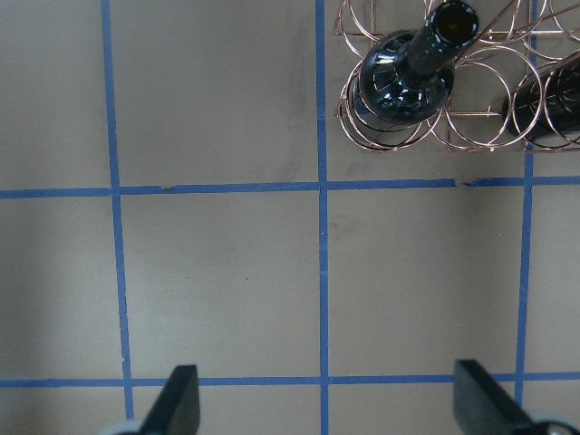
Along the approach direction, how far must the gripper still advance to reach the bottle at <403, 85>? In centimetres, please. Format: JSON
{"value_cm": 15.0}

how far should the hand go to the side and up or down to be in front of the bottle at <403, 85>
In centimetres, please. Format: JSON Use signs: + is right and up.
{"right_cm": 6.7, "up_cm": 13.9}

